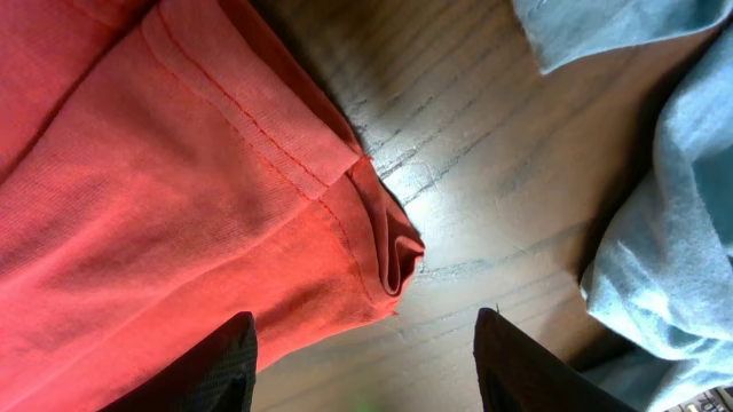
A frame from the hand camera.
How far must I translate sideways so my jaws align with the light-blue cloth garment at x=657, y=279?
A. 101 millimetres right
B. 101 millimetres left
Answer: A. 101 millimetres right
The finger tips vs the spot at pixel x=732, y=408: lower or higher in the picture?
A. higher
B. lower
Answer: A. higher
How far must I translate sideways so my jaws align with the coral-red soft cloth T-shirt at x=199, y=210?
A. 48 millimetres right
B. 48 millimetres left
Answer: B. 48 millimetres left
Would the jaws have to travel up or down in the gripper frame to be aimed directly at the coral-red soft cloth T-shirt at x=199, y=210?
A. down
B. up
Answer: B. up
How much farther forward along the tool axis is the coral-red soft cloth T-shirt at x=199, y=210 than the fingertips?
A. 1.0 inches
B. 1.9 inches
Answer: A. 1.0 inches
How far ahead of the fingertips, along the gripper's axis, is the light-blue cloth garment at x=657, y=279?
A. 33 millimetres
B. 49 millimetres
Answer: A. 33 millimetres
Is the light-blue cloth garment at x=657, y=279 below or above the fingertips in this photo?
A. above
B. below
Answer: A. above
